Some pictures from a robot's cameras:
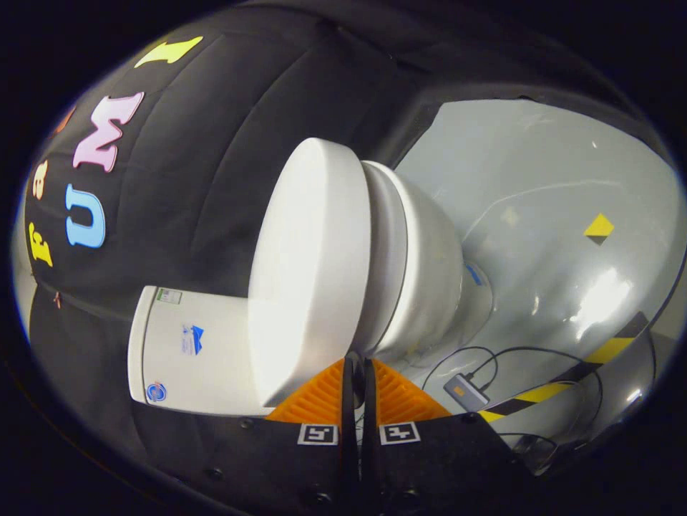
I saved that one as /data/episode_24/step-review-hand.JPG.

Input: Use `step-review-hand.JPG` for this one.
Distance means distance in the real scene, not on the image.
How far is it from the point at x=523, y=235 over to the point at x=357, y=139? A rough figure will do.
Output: 820 mm.
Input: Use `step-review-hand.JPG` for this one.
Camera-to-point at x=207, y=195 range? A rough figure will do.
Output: 775 mm.
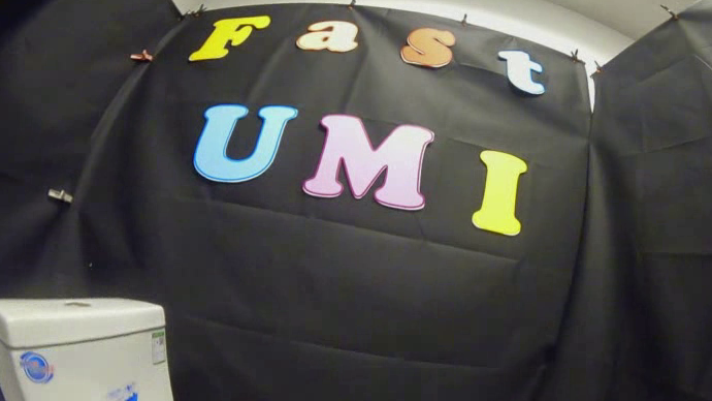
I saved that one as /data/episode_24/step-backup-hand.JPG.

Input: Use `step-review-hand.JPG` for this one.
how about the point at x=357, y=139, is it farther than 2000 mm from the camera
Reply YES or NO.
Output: NO.
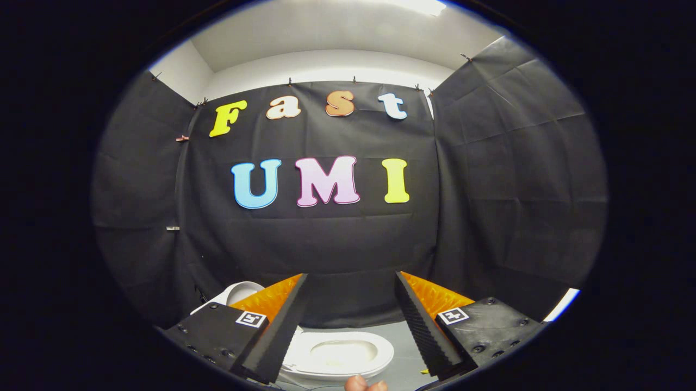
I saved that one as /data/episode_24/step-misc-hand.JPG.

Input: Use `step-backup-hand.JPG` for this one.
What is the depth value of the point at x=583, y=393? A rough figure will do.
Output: 685 mm.
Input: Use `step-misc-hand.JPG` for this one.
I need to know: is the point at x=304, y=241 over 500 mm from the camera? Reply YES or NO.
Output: YES.
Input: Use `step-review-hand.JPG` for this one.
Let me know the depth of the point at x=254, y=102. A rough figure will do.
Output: 602 mm.
